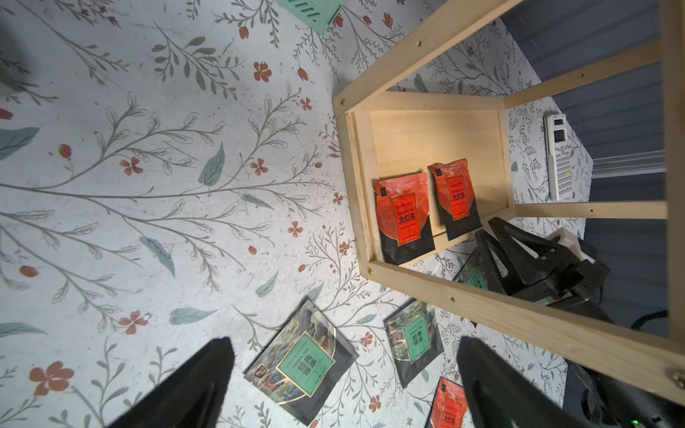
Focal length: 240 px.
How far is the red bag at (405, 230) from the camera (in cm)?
25.4
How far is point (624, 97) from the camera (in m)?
0.503
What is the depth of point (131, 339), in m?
0.169
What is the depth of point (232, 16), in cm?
20.2
